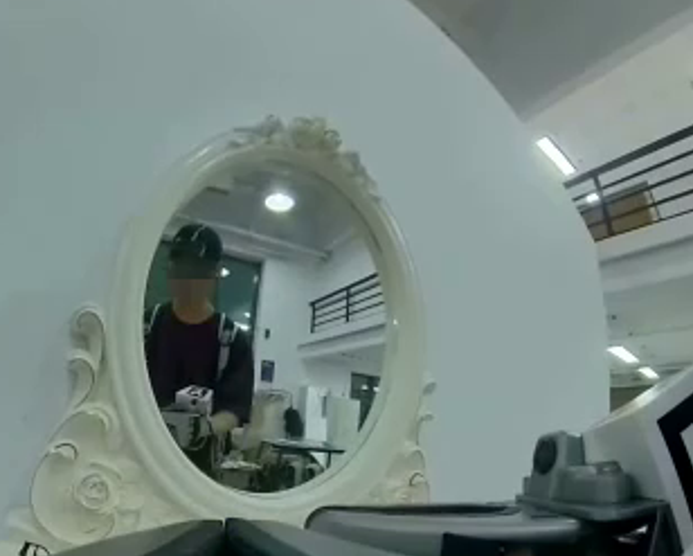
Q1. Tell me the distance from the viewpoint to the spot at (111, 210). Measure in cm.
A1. That's 42.0 cm.

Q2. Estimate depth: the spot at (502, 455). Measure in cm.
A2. Looks like 81.4 cm.

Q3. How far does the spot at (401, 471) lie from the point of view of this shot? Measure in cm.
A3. That's 57.9 cm.

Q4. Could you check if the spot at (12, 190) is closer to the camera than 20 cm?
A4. no

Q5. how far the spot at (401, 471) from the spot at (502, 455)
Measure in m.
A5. The distance is about 0.392 m.

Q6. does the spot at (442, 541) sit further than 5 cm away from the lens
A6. yes

